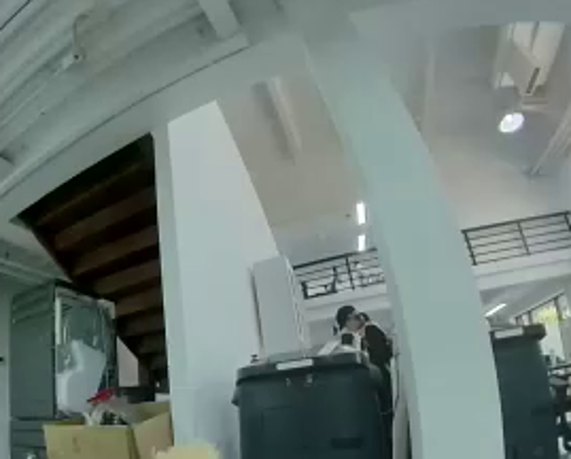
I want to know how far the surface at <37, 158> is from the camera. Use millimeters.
1600 mm.
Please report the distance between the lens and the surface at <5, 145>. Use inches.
65.0 in.
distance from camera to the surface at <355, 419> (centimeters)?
102.0 cm.
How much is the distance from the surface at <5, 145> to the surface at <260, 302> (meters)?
2.105 m.
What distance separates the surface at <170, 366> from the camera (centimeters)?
113.6 cm.
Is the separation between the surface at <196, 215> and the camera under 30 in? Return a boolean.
False
